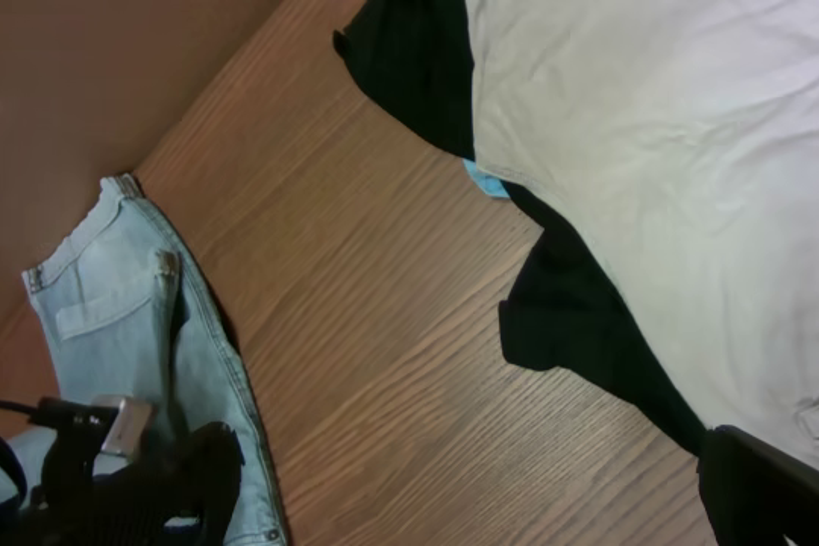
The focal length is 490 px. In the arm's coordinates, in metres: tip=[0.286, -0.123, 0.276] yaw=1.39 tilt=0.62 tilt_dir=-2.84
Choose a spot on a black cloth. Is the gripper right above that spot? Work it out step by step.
Black cloth: at (569, 328)
Going straight down, the gripper lands at: (590, 363)
Gap right in the picture ≈ -0.013 m
Gap up in the picture ≈ 0.024 m
Picture right, in the arm's axes = (cos(yaw), sin(yaw)) = (cos(1.39), sin(1.39)) = (0.180, 0.984)
Picture up, in the arm's axes = (-sin(yaw), cos(yaw)) = (-0.984, 0.180)
Move = gap right × picture right + gap up × picture up = -0.013 × (0.180, 0.984) + 0.024 × (-0.984, 0.180) = (-0.026, -0.008) m
Goal = tip + move = (0.286, -0.123) + (-0.026, -0.008) = (0.260, -0.131) m
Distance to move = √((-0.026)² + (-0.008)²) = 0.027 m
Lined up (within 0.02 m)? 0.027 ≥ 0.02, so no
